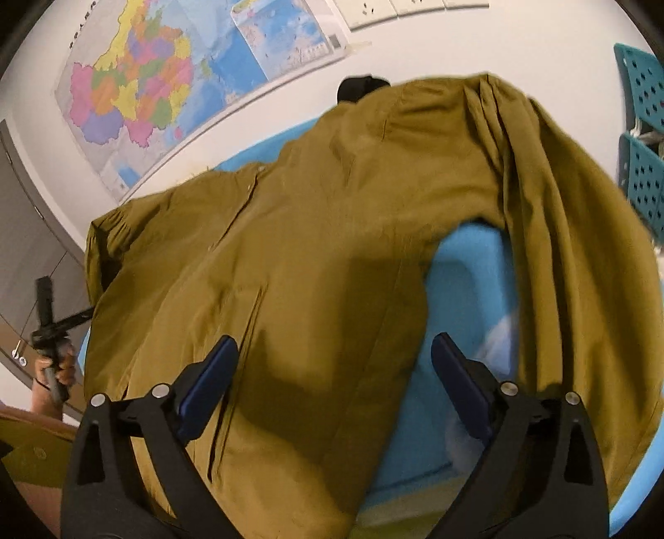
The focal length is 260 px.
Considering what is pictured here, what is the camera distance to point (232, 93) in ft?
1.265

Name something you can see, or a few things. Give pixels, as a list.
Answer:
- blue table (469, 282)
- olive-green button shirt (316, 232)
- coloured wall map (166, 75)

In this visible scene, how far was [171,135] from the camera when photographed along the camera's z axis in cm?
47.0

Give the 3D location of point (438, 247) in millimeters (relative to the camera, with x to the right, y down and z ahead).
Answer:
(68, -15, 150)

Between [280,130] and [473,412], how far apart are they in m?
0.516

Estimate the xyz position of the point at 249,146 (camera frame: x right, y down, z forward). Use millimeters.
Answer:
(-173, -269, 477)

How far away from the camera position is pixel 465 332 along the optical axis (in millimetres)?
114

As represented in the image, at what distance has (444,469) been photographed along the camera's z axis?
3.13 inches

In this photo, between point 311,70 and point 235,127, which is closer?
point 311,70

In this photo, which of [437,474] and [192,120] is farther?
[192,120]

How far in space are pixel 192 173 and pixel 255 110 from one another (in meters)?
0.261

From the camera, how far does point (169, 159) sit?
1.725ft

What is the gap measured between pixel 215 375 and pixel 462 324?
4.66 inches

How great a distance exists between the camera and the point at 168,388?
6.5 cm

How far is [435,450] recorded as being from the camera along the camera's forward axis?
87 mm

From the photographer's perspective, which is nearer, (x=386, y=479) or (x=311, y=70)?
(x=386, y=479)

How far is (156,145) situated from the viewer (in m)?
0.494

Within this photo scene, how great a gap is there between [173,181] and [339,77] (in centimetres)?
52.8
